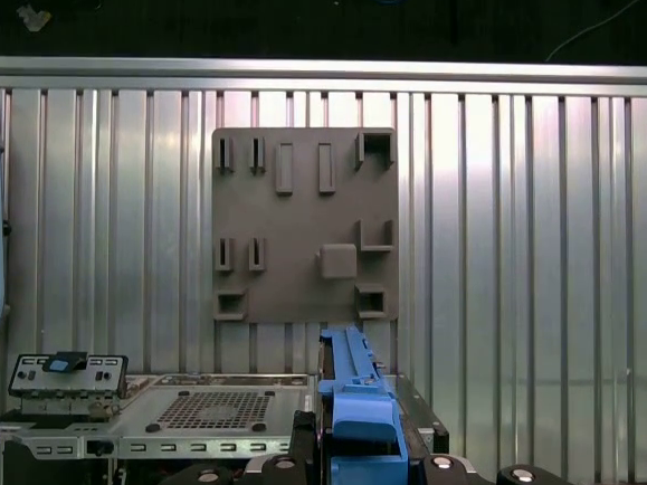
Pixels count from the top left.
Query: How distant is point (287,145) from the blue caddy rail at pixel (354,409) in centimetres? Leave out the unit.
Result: 40.1
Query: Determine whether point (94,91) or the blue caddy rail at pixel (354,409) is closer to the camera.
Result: blue caddy rail at pixel (354,409)
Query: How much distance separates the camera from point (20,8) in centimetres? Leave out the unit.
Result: 132.1
